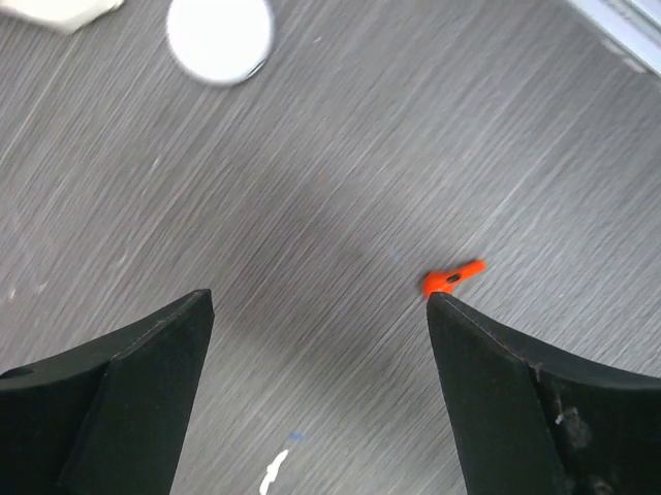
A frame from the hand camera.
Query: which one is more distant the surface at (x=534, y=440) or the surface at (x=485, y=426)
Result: surface at (x=485, y=426)
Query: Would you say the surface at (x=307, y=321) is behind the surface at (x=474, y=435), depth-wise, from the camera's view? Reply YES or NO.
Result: YES
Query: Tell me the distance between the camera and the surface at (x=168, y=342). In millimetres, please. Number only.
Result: 111
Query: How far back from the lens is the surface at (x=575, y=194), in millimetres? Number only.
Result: 199
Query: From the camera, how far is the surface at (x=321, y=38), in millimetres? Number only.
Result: 200
